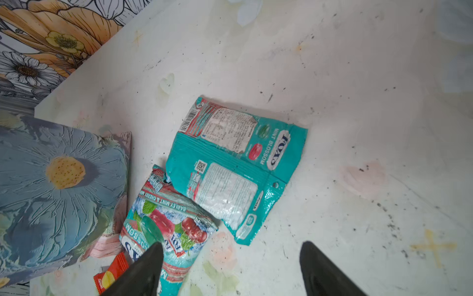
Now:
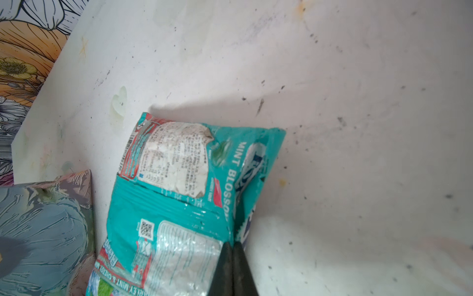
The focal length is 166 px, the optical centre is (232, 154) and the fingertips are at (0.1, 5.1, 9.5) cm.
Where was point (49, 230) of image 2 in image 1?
[109, 164]
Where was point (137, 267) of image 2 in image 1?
[190, 187]
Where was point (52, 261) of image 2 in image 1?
[108, 186]
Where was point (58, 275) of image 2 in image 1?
[110, 198]
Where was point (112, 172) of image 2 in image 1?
[153, 134]
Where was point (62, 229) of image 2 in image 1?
[115, 167]
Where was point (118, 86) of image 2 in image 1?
[166, 72]
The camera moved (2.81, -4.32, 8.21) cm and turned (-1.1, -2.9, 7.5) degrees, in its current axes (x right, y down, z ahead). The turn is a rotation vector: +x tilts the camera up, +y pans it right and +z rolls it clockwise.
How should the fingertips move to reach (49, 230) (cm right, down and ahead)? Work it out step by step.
In image 1: (109, 164)
Lens distortion: small
Corrected for the turn = (109, 164) rotated by (1.1, 2.9, -7.5) degrees = (124, 175)
Parallax in x = 124 - 49 = 75 px
Pixels from centre = 124 - 232 = -108 px
Depth = (focal length · move right - pixels from centre · move ahead) / parallax = (166 · 2.81 - (-108) · 8.21) / 75 = (466.46 - (-886.68)) / 75 = 1353.14 / 75 = 18.0 cm
Right of the camera ≈ -19.9 cm
Down from the camera ≈ 7.6 cm
From the fingertips = (right, down, depth) - fingertips = (-19.9, 7.6, 18.0) - (0.1, 5.1, 9.5) = (-20.0, 2.5, 8.5) cm
Between the fingers? no
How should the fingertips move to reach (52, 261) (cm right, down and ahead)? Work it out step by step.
In image 1: (108, 186)
Lens distortion: small
Corrected for the turn = (108, 186) rotated by (1.1, 2.9, -7.5) degrees = (126, 196)
Parallax in x = 126 - 52 = 74 px
Pixels from centre = 126 - 232 = -106 px
Depth = (focal length · move right - pixels from centre · move ahead) / parallax = (166 · 2.81 - (-106) · 8.21) / 74 = (466.46 - (-870.26)) / 74 = 1336.72 / 74 = 18.1 cm
Right of the camera ≈ -19.8 cm
Down from the camera ≈ 10.9 cm
From the fingertips = (right, down, depth) - fingertips = (-19.8, 10.9, 18.1) - (0.1, 5.1, 9.5) = (-19.9, 5.8, 8.6) cm
Between the fingers? no
